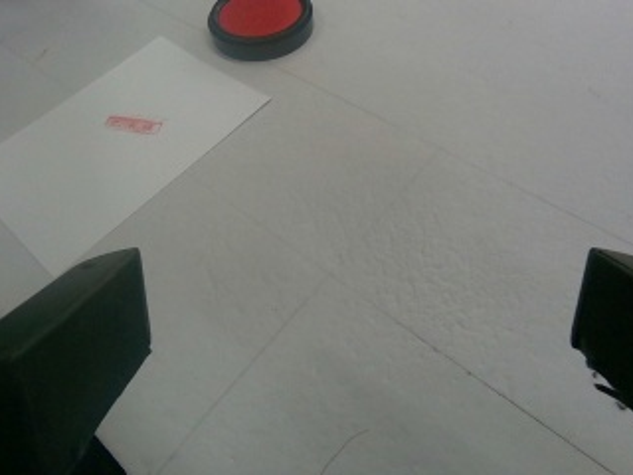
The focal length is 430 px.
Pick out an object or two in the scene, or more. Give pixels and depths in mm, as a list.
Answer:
- paper (113, 149): 242 mm

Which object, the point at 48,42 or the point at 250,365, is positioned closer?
the point at 250,365

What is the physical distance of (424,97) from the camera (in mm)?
244

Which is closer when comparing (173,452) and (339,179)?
(173,452)

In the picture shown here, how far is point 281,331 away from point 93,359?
11.3 cm

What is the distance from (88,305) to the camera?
70 mm

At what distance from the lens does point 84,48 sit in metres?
0.29

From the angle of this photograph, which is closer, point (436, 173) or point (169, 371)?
point (169, 371)

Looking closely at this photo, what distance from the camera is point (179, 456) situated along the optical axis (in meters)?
0.16

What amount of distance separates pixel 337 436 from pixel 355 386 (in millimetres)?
19

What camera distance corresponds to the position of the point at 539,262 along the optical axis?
7.31 inches

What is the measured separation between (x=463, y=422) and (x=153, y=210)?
0.17m

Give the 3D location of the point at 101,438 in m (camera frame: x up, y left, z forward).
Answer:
(-0.077, 0.082, 0.163)

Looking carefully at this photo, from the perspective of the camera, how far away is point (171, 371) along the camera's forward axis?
175 millimetres

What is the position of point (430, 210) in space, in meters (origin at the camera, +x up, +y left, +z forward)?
(0.013, -0.054, 0.204)

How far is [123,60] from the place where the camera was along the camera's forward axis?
0.28m

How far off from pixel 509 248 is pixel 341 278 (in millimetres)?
76

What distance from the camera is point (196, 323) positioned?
7.27 inches
